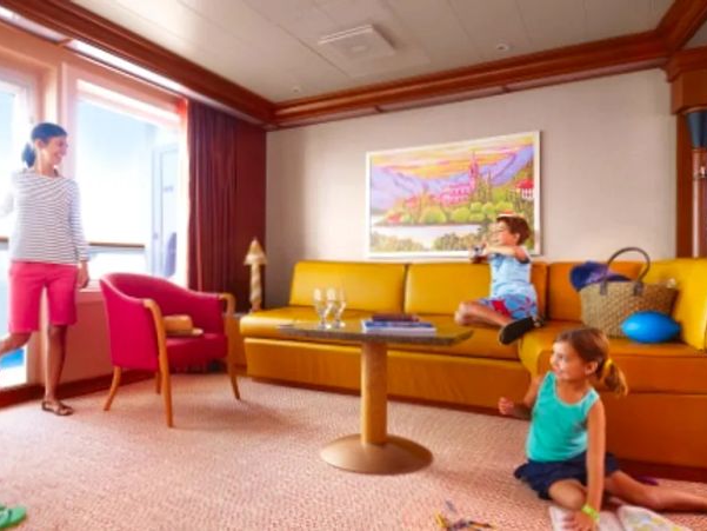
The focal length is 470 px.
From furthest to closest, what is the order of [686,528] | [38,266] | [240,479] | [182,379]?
[182,379], [38,266], [240,479], [686,528]

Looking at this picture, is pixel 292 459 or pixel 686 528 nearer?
pixel 686 528

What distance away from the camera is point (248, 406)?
2.87 metres

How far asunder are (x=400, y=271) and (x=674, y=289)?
1833mm

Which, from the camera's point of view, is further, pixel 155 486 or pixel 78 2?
pixel 78 2

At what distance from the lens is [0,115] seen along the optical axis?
2996 mm

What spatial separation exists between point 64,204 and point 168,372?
122cm

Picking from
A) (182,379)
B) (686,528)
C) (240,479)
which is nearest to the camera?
(686,528)

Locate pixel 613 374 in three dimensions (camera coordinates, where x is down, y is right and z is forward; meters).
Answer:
(0.39, 0.93, 1.73)

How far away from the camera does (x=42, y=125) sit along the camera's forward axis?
265 centimetres

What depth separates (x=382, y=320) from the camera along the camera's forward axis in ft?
6.86

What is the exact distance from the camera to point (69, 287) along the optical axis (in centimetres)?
272

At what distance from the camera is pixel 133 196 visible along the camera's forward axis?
4040 millimetres

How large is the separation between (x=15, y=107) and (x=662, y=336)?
3961 mm

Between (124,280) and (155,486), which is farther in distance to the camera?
(124,280)

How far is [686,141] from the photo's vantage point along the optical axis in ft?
10.5

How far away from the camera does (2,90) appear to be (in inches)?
116

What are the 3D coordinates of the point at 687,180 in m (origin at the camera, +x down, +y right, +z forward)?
(-0.55, 2.17, 3.17)

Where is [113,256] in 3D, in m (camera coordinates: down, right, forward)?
(-0.08, -2.00, 3.86)

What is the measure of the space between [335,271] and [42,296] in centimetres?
211

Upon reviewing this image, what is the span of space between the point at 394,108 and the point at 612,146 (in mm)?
1721

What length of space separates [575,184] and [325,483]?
2.86 meters

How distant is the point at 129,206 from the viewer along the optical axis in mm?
4004
